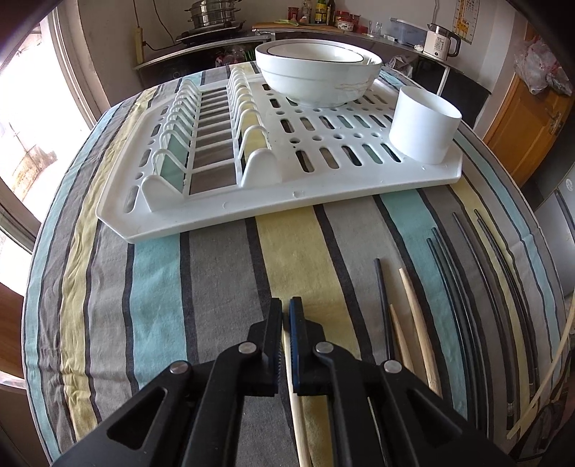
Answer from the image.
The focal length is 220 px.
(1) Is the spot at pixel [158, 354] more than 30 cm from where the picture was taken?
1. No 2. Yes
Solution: 1
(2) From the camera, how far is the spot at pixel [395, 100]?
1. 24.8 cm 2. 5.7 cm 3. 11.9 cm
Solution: 1
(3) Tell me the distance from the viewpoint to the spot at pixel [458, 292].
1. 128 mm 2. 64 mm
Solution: 1
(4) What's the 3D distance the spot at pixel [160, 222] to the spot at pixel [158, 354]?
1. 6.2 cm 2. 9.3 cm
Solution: 2
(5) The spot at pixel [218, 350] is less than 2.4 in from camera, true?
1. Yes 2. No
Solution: 2
